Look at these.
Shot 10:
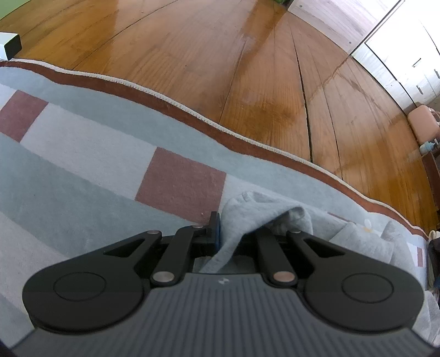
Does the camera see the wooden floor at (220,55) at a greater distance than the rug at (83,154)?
Yep.
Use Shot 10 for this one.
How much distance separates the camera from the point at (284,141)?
243 mm.
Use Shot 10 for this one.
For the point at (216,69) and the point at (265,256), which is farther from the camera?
The point at (216,69).
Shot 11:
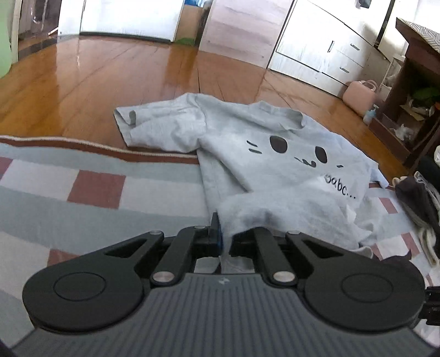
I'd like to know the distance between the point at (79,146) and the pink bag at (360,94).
1508 mm.
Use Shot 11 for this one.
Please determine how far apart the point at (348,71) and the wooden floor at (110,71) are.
1482 mm.
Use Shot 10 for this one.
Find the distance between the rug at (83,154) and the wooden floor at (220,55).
241 mm.
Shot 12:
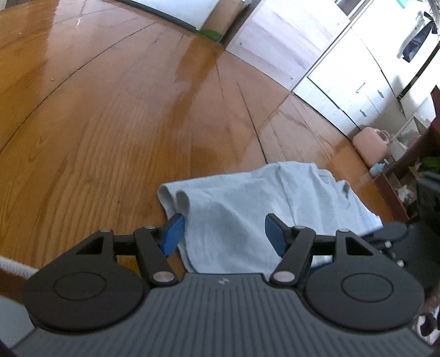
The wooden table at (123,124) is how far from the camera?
221 mm.
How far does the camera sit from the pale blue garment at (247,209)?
225 mm.
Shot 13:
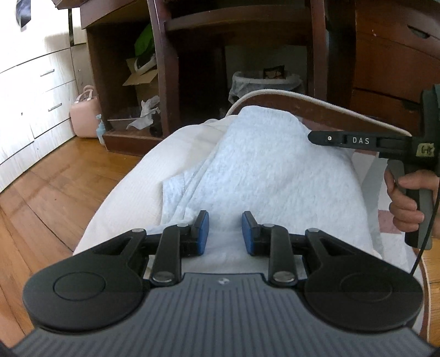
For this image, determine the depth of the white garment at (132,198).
166 mm.
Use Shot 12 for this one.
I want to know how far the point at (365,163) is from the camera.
1153 mm.
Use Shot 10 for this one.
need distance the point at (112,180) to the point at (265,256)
119 mm.
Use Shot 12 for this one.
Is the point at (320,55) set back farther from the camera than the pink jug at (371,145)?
Nope.
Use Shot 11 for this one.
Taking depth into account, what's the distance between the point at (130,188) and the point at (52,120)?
255 mm.
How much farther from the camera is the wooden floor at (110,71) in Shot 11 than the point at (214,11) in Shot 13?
218 mm.
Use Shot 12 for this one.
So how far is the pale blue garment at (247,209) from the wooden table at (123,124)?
175 mm.
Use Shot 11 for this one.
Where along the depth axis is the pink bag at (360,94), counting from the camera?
1090 mm.
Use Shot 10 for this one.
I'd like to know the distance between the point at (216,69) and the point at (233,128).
103 mm.
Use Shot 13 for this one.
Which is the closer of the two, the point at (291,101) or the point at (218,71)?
The point at (291,101).
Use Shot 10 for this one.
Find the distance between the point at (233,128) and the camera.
216 mm.
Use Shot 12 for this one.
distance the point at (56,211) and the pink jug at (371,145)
1528 mm.
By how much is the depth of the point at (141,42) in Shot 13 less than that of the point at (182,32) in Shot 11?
307 mm.
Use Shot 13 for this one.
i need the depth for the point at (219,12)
301 mm.
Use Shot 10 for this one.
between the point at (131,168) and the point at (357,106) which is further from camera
The point at (357,106).
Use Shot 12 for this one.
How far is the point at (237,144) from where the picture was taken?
337 mm.
